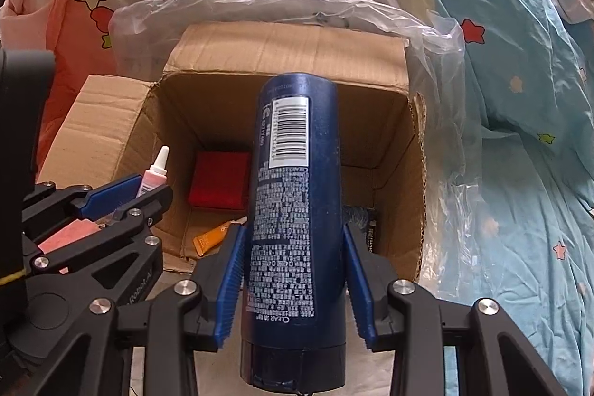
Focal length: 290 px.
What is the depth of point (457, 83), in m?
0.27
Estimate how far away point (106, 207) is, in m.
0.15
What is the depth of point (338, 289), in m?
0.10
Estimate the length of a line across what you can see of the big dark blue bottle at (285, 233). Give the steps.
Physical size ≈ 3.7 cm
Endpoints: (245, 233), (343, 234)
Size in pixels = √((343 − 245)² + (234 − 233)²) = 98 px
